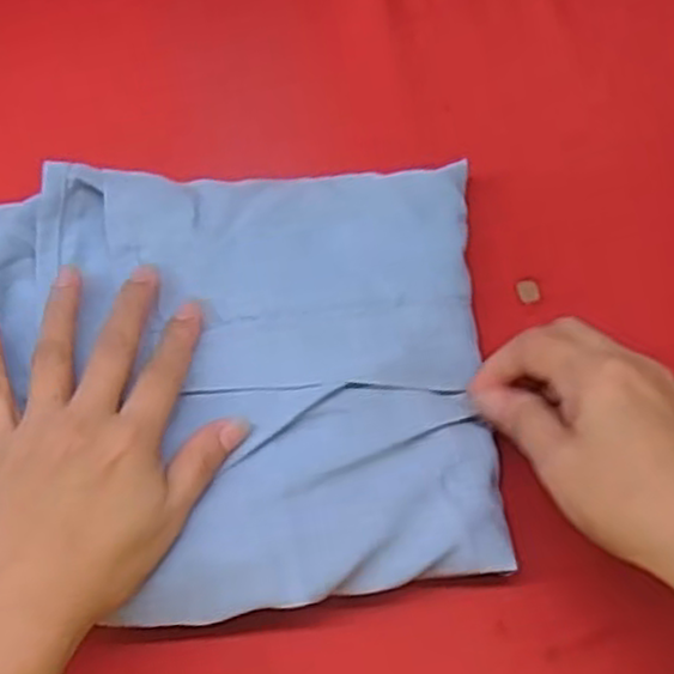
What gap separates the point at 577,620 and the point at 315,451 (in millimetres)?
140

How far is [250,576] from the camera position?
0.35 meters

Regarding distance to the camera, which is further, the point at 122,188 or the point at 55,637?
the point at 122,188

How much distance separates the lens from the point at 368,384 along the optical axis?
0.39m

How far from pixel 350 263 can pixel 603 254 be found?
5.37 inches

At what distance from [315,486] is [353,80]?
0.718ft

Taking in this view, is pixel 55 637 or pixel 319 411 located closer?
pixel 55 637

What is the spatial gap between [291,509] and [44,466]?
105mm

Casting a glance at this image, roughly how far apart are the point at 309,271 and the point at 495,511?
136 mm

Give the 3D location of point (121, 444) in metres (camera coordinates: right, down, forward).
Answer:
(-0.088, 0.044, 0.341)

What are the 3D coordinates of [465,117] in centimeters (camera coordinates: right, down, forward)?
(6.2, -11.0, 47.0)

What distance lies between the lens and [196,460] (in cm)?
35.7

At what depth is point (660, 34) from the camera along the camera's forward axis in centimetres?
50.2

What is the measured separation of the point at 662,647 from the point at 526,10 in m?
0.33

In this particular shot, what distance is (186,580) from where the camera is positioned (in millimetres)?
351

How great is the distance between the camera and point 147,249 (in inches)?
16.24

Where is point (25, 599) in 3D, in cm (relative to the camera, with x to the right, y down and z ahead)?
(-11.5, 9.7, 30.2)

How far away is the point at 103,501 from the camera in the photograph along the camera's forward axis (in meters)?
0.33

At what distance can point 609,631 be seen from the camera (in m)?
0.39

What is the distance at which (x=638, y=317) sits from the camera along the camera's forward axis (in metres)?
0.45
